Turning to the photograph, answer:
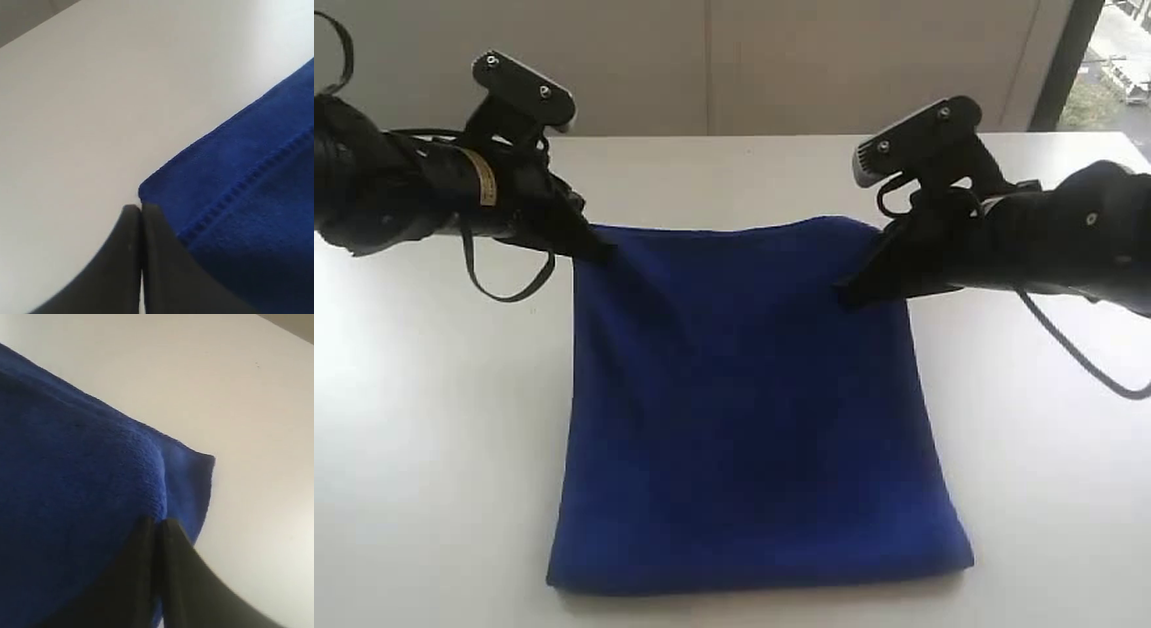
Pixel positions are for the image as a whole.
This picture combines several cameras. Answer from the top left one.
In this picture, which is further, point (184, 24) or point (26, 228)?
point (184, 24)

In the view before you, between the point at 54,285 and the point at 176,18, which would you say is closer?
the point at 54,285

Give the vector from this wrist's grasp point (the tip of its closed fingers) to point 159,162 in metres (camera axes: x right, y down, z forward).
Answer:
(0.008, -0.022, 0.159)

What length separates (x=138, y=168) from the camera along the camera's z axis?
28.0 cm

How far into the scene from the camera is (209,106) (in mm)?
299

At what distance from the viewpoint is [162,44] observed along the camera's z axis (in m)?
0.36

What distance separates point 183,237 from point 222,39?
0.22 metres

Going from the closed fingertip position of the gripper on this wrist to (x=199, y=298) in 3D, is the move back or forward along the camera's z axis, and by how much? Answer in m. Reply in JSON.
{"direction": "back", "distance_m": 0.055}

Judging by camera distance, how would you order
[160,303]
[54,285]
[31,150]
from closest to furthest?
[160,303] < [54,285] < [31,150]

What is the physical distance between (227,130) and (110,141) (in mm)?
107

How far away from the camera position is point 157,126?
0.982ft

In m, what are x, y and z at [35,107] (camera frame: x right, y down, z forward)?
(-0.134, -0.055, 0.346)

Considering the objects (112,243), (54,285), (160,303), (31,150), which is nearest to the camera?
(160,303)

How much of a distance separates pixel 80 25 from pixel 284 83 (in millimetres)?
263

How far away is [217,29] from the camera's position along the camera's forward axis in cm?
35.2

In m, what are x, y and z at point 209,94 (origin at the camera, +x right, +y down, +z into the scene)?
(0.049, -0.059, 0.307)

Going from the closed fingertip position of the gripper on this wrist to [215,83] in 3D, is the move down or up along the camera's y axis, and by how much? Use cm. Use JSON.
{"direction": "up", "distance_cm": 9.7}

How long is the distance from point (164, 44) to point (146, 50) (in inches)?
0.79

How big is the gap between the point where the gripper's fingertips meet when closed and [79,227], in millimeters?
156

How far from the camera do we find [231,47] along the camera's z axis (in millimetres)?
333

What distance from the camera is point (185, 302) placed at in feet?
0.21

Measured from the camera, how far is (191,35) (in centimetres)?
35.6

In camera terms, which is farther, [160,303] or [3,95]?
[3,95]

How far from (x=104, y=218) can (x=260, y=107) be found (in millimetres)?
162

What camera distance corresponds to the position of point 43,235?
0.870 feet

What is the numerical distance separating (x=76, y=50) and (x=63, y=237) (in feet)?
0.75

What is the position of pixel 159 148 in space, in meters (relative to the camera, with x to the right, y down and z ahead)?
(0.002, -0.007, 0.287)
